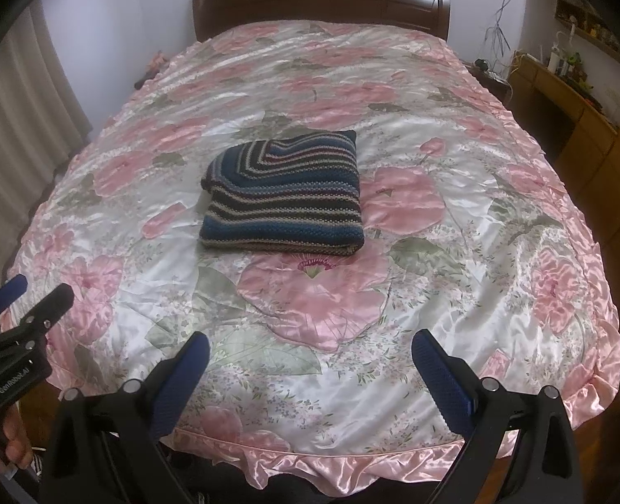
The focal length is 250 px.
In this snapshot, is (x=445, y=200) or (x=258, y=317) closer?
(x=258, y=317)

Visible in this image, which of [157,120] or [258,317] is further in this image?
[157,120]

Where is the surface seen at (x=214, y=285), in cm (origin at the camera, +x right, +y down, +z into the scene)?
(-14.5, 5.0, 36.1)

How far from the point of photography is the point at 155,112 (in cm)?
72.5

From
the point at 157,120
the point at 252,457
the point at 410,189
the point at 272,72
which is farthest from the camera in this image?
the point at 272,72

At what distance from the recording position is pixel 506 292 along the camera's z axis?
29.9 cm

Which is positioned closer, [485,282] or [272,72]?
[485,282]

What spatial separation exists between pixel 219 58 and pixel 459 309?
4.659 feet

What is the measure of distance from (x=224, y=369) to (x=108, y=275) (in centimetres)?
30.0

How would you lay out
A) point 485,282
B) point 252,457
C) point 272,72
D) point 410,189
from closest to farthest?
point 252,457 < point 485,282 < point 410,189 < point 272,72

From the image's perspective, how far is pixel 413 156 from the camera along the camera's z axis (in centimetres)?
49.0

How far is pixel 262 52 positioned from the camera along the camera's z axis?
96.2 cm

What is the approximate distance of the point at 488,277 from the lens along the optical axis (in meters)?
0.33

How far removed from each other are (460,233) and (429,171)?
0.16 metres

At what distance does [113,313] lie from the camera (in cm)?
32.8

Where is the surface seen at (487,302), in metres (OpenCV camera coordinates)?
(0.266, 0.074, 0.303)

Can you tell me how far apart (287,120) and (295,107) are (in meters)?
0.08

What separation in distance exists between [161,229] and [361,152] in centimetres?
44.7

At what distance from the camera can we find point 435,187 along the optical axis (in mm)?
429

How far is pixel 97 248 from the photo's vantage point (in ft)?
1.29

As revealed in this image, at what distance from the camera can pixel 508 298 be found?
0.29m

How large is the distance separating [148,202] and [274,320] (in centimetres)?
39.4

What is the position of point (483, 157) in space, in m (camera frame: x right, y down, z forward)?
(0.423, -0.235, 0.479)
